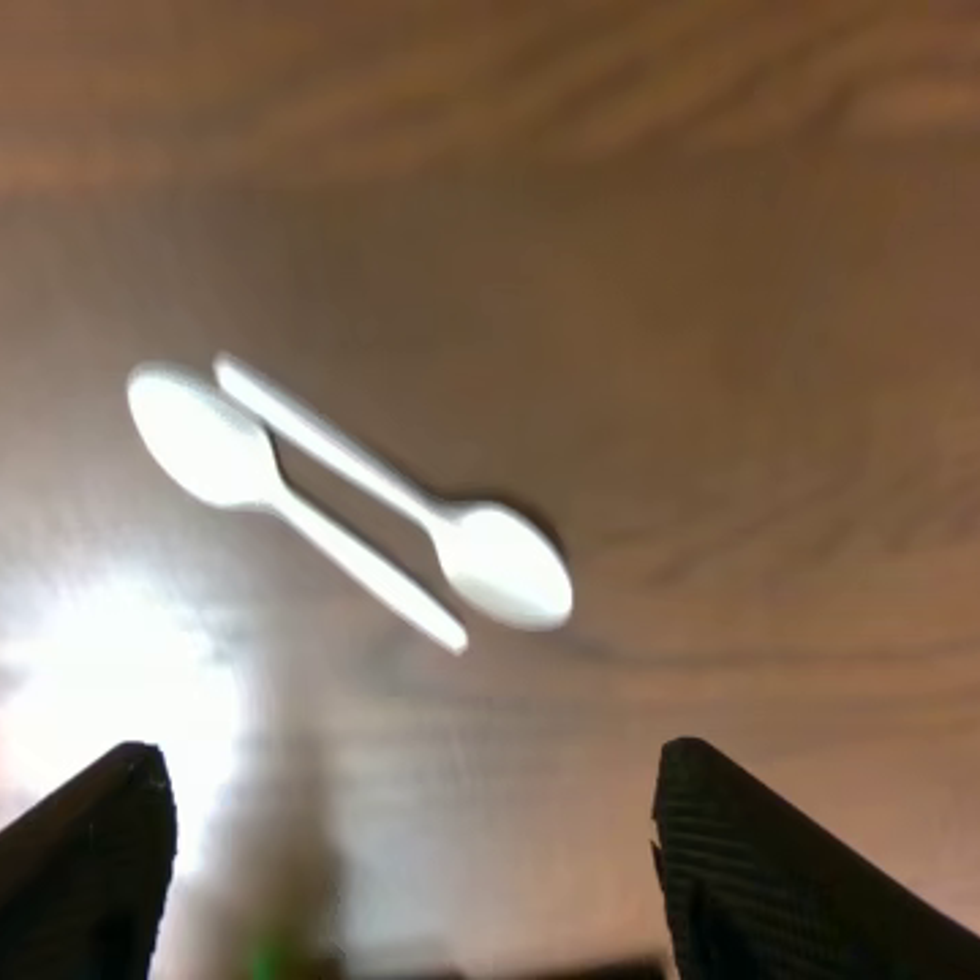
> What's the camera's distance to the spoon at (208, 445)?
about 340 millimetres
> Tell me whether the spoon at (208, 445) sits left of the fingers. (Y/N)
Y
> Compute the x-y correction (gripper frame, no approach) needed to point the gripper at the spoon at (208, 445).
left 75 millimetres, then down 56 millimetres
